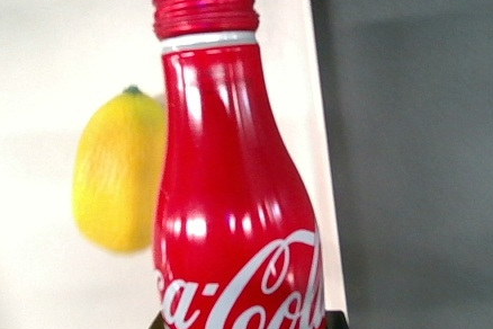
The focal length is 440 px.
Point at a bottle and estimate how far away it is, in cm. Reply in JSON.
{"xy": [238, 249], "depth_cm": 10.5}
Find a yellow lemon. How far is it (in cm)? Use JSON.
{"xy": [119, 153], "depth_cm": 18.5}
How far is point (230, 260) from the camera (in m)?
0.106
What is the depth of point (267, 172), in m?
0.108
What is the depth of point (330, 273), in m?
0.212
